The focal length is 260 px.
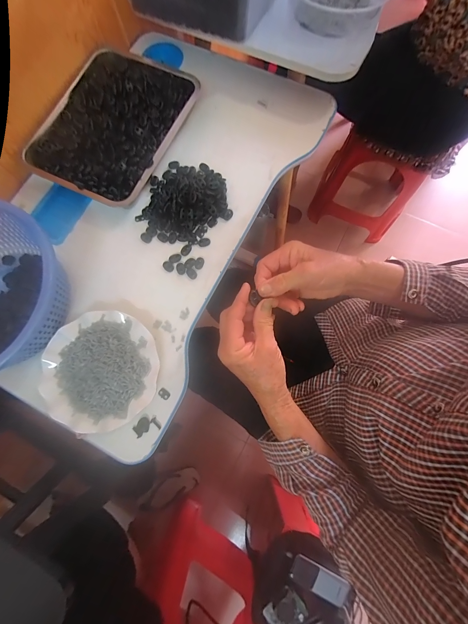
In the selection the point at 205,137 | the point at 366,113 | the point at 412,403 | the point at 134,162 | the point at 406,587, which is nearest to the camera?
the point at 406,587

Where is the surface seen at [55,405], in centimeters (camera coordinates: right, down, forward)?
(-27.8, 14.6, 40.2)

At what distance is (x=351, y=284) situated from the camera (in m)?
0.325

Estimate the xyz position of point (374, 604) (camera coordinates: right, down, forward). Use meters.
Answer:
(0.134, 0.279, 0.246)

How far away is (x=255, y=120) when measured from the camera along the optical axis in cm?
52.4

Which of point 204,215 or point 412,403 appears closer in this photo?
point 412,403

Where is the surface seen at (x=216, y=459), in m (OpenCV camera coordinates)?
(-0.068, 0.583, 1.020)

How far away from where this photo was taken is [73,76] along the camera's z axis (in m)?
0.503

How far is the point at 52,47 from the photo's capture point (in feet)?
1.507

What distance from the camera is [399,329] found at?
1.331ft

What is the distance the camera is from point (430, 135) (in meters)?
0.776

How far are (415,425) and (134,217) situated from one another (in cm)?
53.1

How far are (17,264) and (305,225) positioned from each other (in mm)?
1071

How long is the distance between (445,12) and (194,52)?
47.6 cm

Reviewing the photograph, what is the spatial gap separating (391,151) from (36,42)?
86.3 centimetres

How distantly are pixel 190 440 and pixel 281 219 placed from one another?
2.963 feet

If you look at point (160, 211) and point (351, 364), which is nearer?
point (351, 364)

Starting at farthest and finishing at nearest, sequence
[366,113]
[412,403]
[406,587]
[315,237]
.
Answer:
[315,237] → [366,113] → [412,403] → [406,587]

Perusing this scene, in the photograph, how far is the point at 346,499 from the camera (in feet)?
0.993

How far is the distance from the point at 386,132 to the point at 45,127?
917mm

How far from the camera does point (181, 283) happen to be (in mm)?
457

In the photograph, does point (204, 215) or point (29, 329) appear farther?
point (204, 215)

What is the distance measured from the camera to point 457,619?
0.180 m
